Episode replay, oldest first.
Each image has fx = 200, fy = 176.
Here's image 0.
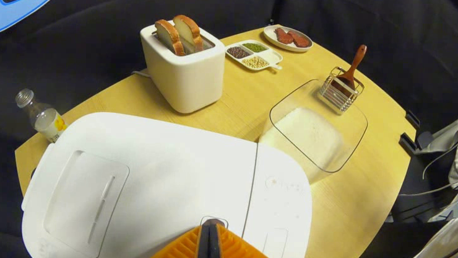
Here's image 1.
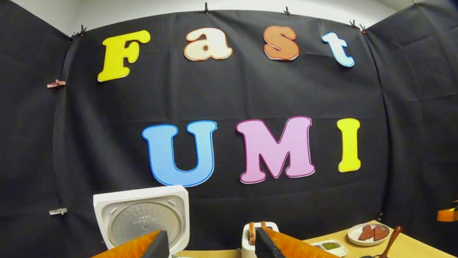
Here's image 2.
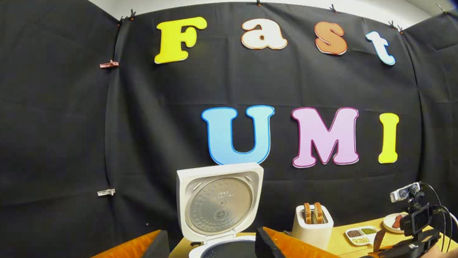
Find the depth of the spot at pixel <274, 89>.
91.2 cm
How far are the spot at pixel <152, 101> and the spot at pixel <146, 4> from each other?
83.5 cm
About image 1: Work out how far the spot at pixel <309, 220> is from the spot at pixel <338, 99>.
70.3 cm
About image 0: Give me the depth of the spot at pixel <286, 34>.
72.9 cm
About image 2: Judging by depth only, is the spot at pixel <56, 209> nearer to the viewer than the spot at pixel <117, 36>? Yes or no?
yes
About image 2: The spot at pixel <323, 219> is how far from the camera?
57.4 cm
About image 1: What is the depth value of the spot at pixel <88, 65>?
86.0 cm
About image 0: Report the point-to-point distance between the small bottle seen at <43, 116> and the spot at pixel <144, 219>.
34.9 cm
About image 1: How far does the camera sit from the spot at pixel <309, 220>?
81.5 cm
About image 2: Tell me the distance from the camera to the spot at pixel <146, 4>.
101.5 cm
